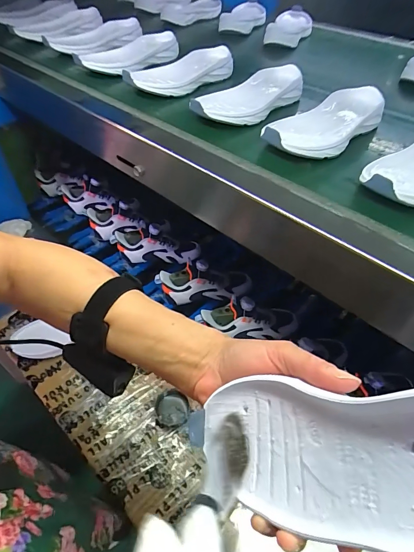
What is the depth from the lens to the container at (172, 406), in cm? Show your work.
Opposite edges: (172, 388), (172, 428)
True span across the view ≈ 6.7 cm
Span in the image = 428 − 388 = 40 px
Focal length ≈ 340 px
Depth = focal length × true span / span in the image = 340 × 6.7 / 40 = 57.0 cm
